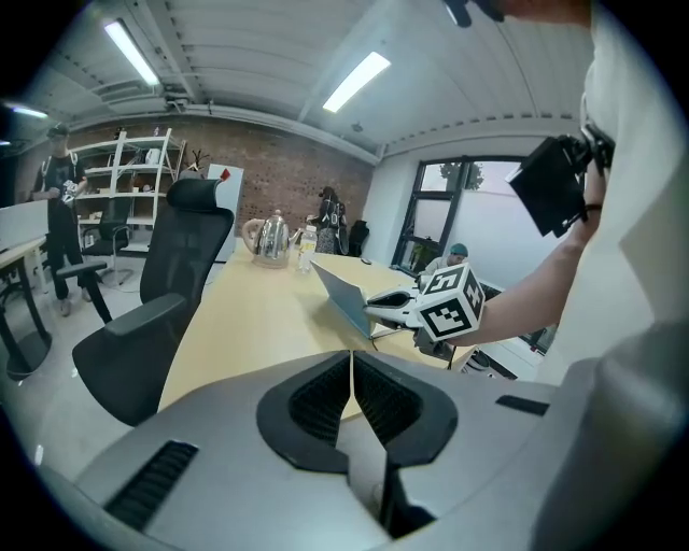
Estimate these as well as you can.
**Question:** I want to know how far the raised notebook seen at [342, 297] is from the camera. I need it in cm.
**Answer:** 40 cm.

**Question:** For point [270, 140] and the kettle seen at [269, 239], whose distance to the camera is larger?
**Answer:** Farther: point [270, 140]

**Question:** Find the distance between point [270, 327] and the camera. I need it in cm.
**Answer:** Estimated at 32 cm.

